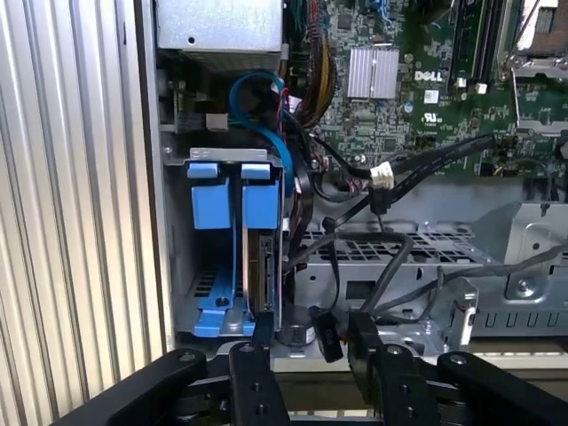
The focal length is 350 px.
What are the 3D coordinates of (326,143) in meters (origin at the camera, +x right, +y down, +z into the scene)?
(0.038, -0.067, 0.322)

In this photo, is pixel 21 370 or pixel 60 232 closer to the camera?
pixel 60 232

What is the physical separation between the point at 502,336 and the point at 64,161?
0.448 meters

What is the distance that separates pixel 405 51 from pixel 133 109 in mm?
260

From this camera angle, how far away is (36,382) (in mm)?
405

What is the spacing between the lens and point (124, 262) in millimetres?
376

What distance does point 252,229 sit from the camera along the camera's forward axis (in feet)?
0.719

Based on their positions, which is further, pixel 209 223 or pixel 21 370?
pixel 21 370

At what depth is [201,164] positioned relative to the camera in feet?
0.659

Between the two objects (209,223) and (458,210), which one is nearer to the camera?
(209,223)

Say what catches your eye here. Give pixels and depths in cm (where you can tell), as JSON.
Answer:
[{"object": "cables", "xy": [426, 160]}, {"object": "table", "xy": [72, 177], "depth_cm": 35.0}, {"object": "drive cage", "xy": [432, 252], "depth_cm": 31.4}, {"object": "motherboard", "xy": [426, 106], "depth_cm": 32.8}, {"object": "disk", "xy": [259, 204], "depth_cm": 20.9}]

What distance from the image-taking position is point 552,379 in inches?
9.61

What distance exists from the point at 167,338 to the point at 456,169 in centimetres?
30.3

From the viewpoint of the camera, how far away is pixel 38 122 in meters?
0.334

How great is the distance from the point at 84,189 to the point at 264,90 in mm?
219

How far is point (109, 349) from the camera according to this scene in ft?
1.318

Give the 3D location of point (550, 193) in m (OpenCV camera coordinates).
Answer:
(0.277, -0.025, 0.361)

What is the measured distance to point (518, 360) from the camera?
0.251m
